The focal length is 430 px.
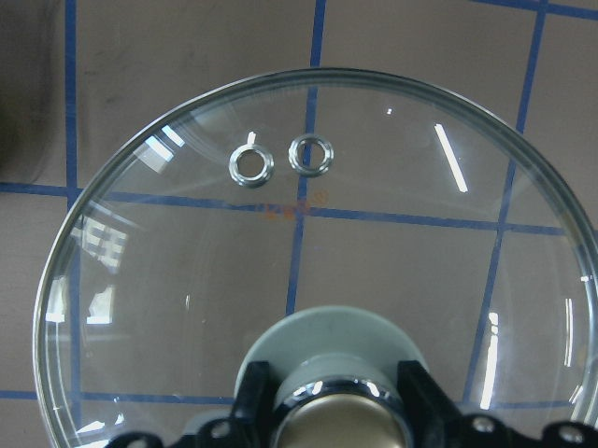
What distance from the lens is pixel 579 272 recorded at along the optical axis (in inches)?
6.23

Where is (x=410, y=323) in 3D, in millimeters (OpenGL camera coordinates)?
(107, -104, -437)

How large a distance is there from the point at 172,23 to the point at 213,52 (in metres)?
0.046

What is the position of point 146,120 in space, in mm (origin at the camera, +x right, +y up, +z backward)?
(-160, 101, -435)

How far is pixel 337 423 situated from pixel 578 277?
10.7cm

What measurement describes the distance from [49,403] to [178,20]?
1.219ft

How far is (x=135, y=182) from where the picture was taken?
0.553 feet

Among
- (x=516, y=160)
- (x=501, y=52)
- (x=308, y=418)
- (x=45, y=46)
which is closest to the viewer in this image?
(x=308, y=418)

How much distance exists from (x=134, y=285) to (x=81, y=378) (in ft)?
0.161

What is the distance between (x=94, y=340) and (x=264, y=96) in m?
0.127

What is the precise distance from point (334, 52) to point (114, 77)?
0.719ft

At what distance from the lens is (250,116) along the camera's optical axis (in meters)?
0.169

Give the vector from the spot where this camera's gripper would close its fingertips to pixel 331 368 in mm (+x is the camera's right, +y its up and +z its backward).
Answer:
(-3, 15, 29)

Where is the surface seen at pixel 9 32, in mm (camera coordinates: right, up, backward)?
(-278, 179, -404)

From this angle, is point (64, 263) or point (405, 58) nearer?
point (64, 263)

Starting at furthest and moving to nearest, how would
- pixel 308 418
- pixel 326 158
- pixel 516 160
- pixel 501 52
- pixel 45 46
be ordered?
pixel 501 52 → pixel 45 46 → pixel 326 158 → pixel 516 160 → pixel 308 418

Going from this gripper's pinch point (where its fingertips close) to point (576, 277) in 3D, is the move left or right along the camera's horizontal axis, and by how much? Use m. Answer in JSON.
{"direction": "right", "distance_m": 0.090}

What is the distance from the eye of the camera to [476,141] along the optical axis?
15.7 centimetres

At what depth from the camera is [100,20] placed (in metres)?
0.410

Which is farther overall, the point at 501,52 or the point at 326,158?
the point at 501,52

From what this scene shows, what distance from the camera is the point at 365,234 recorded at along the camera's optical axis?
426mm

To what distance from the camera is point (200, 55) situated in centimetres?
42.7

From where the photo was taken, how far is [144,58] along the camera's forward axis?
1.383 feet

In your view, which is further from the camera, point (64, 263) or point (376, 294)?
point (376, 294)

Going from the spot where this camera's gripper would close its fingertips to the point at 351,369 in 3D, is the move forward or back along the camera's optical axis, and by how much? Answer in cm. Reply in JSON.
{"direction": "back", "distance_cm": 2.9}

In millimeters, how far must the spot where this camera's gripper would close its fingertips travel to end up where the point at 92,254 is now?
105

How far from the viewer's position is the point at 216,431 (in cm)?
10.7
